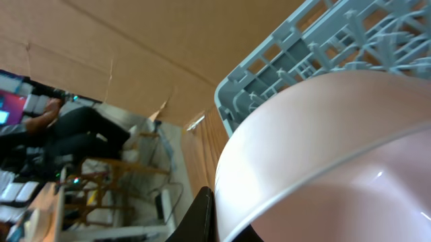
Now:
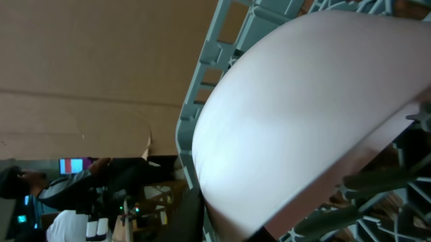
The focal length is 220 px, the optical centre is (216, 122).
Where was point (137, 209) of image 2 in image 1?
[75, 180]
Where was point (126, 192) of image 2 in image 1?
[72, 158]
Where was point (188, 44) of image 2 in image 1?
[243, 29]
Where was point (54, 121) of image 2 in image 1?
[94, 52]
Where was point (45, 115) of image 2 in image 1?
[89, 43]
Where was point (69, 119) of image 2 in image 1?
[108, 57]
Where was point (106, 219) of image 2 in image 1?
[36, 184]
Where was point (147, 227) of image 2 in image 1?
[71, 205]
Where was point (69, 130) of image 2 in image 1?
[101, 66]
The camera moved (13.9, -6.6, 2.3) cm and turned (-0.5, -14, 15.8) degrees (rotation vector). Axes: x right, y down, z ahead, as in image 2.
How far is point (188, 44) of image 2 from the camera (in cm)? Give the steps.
Match in image 1: (243, 29)
Lens distortion: small
Corrected for the turn = (243, 29) rotated by (0.5, 14, -15.8) degrees = (271, 11)
Parallax in x = 271 - 188 = 83 px
Pixels from centre = 271 - 216 = 55 px
Depth = (focal length × move right - pixels from centre × move ahead) / parallax = (220 × 13.9 - 55 × 2.3) / 83 = (3058 - 126.5) / 83 = 2931.5 / 83 = 35.3 cm
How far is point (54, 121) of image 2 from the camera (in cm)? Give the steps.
Match in image 1: (94, 52)
Lens distortion: small
Corrected for the turn = (94, 52) rotated by (0.5, 14, -15.8) degrees = (144, 83)
Parallax in x = 144 - 54 = 90 px
Pixels from centre = 144 - 216 = -72 px
Depth = (focal length × move right - pixels from centre × move ahead) / parallax = (220 × 13.9 - (-72) × 2.3) / 90 = (3058 - (-165.6)) / 90 = 3223.6 / 90 = 35.8 cm
